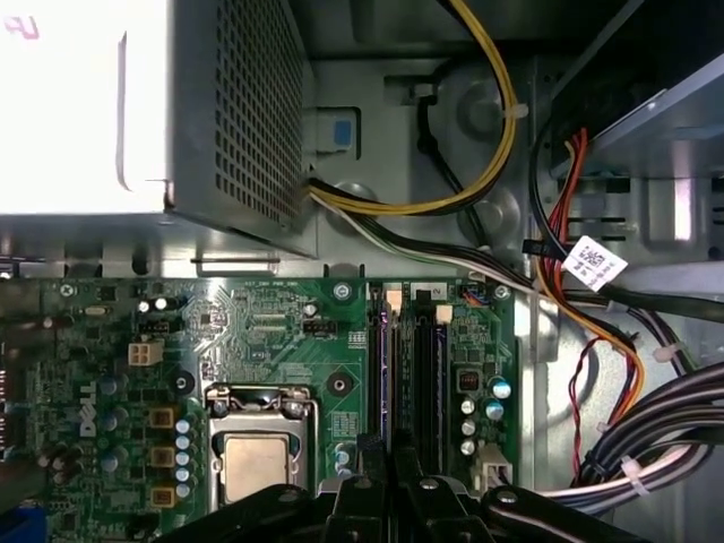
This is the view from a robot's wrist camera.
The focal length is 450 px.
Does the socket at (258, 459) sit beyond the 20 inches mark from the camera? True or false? False
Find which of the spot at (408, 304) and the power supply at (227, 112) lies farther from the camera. The spot at (408, 304)
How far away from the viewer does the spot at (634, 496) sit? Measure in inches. 5.4 inches
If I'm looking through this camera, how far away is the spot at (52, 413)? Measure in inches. 8.4 inches
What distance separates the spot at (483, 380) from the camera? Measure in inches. 7.9 inches
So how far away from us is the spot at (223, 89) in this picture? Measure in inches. 3.6 inches
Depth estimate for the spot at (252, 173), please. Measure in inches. 4.4 inches
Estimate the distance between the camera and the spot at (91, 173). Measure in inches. 2.7 inches
